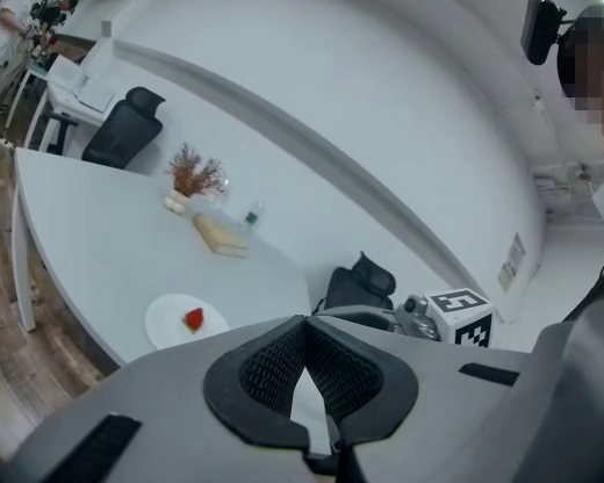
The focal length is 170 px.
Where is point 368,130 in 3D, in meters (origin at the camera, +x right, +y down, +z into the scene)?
(0.408, -0.669, 0.912)

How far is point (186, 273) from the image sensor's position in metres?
0.383

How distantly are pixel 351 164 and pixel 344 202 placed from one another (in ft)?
0.821

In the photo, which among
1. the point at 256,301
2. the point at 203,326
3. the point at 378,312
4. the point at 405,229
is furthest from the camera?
the point at 405,229

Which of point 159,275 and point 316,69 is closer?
point 159,275

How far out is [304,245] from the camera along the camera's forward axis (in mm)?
1150

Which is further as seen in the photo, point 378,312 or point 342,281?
point 342,281

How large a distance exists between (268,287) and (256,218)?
575mm

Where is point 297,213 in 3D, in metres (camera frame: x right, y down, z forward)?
(-0.026, -0.183, 1.114)

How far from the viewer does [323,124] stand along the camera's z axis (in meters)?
0.894

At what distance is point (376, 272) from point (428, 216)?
514 mm

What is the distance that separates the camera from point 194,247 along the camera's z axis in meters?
0.506

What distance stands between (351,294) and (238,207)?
87.2 cm

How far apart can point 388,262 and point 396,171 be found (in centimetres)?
63.9

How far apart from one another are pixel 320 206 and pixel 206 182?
694 millimetres

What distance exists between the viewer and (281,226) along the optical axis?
1.123 meters

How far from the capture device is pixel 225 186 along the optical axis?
40.60 inches

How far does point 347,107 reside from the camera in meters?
0.882

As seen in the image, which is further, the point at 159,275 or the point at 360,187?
the point at 360,187

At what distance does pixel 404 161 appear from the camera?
954mm

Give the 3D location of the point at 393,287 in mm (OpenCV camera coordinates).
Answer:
(566, 290, 1013)

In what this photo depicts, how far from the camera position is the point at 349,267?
1.189 metres

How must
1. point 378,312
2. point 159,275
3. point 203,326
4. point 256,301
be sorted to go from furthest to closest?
1. point 256,301
2. point 159,275
3. point 203,326
4. point 378,312
